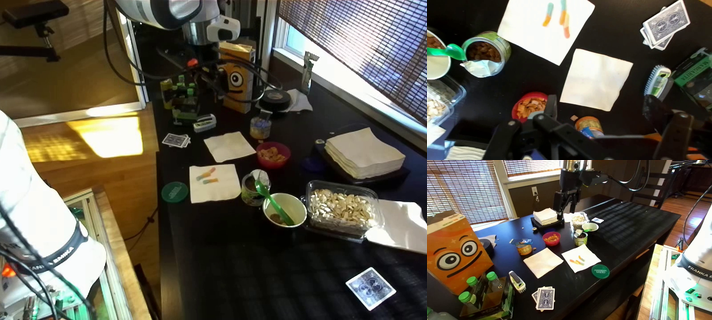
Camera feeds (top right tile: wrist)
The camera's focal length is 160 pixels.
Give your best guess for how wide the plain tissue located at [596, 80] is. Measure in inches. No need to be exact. 7
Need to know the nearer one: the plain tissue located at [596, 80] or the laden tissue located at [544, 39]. laden tissue
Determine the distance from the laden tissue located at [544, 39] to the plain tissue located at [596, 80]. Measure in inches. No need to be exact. 7
